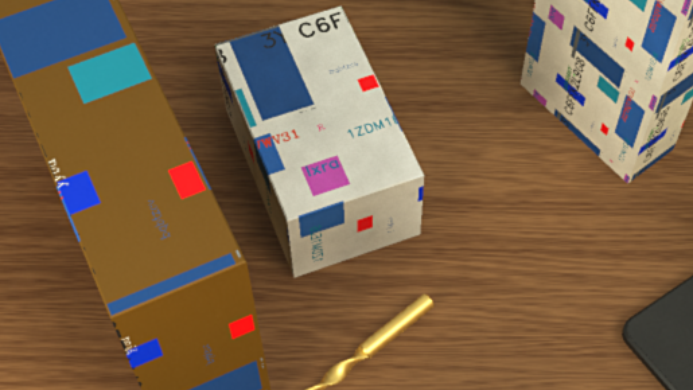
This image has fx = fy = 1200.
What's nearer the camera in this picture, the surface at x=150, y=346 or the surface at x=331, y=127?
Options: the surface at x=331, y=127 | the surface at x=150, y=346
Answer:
the surface at x=150, y=346
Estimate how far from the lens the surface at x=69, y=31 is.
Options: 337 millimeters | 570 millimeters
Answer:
570 millimeters
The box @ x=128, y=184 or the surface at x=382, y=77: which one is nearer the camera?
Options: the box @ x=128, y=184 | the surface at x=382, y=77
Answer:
the box @ x=128, y=184
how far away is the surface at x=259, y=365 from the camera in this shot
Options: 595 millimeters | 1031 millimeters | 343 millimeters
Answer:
595 millimeters
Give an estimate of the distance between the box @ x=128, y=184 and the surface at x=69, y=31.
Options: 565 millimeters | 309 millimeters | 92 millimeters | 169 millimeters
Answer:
92 millimeters
